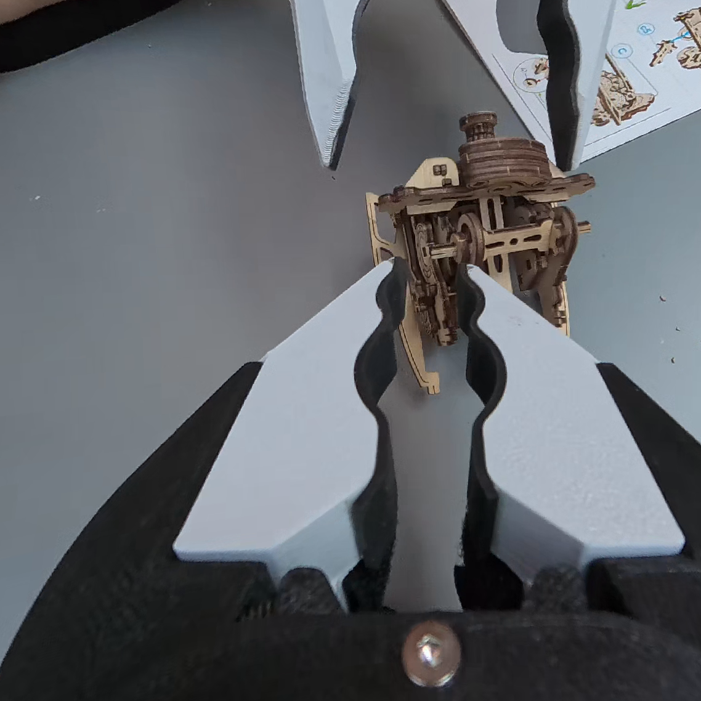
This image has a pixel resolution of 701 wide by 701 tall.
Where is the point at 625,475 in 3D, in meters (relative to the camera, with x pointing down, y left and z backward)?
(0.018, -0.041, -0.068)

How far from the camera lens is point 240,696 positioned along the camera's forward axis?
0.053 meters

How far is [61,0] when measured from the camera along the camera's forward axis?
32.6 cm

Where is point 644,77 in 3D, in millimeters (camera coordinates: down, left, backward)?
(-128, -138, -201)

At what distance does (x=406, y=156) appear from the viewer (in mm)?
232

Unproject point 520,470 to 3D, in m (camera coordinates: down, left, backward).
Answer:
(0.018, -0.026, -0.072)

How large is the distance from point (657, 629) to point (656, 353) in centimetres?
14.5

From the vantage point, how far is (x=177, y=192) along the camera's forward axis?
272 mm

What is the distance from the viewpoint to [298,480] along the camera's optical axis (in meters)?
0.077

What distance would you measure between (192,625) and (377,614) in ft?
0.071

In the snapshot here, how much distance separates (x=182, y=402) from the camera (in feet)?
0.752

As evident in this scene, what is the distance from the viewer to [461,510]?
0.175 m

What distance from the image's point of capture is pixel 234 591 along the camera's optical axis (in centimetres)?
6.5

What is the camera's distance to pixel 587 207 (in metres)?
0.192
